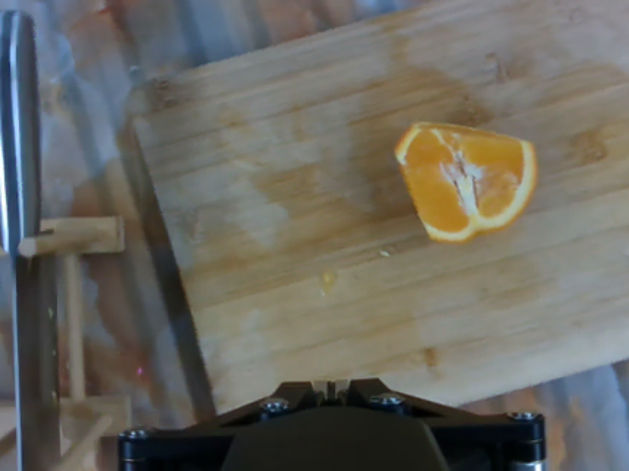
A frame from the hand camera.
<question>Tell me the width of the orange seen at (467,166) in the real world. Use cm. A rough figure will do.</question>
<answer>7 cm</answer>
